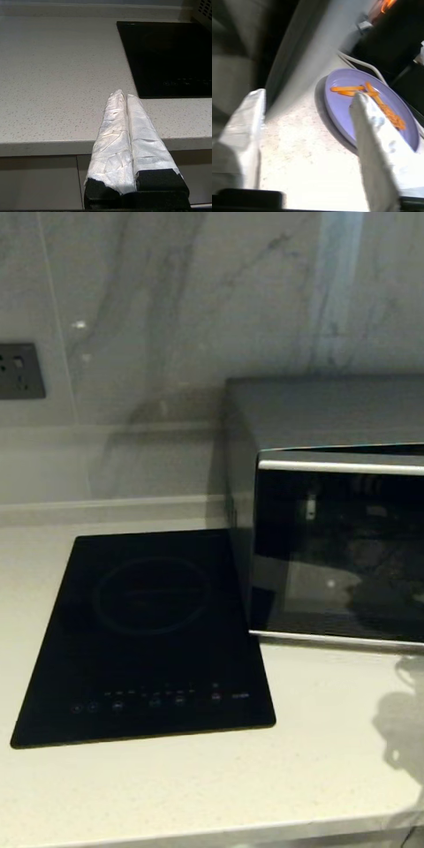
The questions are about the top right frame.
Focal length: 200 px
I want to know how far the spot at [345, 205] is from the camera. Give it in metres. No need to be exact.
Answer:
Close to 0.24 m.
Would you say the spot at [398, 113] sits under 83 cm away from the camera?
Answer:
Yes.
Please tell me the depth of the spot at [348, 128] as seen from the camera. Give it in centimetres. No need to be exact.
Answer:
Looks like 31 cm.
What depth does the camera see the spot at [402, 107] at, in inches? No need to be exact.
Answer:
Roughly 16 in from the viewpoint.
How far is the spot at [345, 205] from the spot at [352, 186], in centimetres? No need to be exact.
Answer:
Around 3 cm, point to point.
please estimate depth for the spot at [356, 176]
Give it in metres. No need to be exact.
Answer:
Roughly 0.27 m from the viewpoint.
